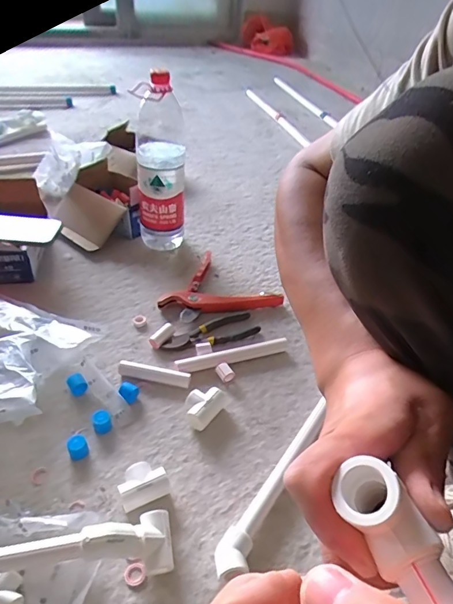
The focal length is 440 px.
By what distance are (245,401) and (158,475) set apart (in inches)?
6.55

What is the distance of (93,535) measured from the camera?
0.406 metres

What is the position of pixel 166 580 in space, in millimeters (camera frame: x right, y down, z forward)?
(-60, 279, 442)

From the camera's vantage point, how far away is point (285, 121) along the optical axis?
1538 mm

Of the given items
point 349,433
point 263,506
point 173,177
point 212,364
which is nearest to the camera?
point 349,433

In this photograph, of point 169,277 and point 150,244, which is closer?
point 169,277

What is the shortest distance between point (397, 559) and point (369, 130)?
0.199 meters

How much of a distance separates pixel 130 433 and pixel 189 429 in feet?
0.250

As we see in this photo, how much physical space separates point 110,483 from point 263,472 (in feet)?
0.592

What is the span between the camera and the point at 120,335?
27.80 inches

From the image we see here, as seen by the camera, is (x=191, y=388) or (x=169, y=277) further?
(x=169, y=277)

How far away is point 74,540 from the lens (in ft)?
1.334

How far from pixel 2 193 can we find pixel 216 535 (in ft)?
2.544

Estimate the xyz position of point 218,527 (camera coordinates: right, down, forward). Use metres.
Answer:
(-0.009, 0.247, 0.485)

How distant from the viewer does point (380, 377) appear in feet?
0.867

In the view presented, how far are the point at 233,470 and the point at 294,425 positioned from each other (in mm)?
106

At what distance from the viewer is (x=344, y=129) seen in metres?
0.370

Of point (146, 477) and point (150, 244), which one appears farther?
point (150, 244)

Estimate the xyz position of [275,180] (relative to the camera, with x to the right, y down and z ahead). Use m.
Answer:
(0.131, -0.327, 1.185)

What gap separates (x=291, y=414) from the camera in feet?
1.985

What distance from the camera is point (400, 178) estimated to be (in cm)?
20.1

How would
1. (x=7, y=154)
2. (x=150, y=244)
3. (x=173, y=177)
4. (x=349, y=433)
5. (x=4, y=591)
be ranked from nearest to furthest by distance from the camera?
(x=349, y=433) → (x=4, y=591) → (x=173, y=177) → (x=150, y=244) → (x=7, y=154)

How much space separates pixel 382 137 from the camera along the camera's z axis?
0.698 feet
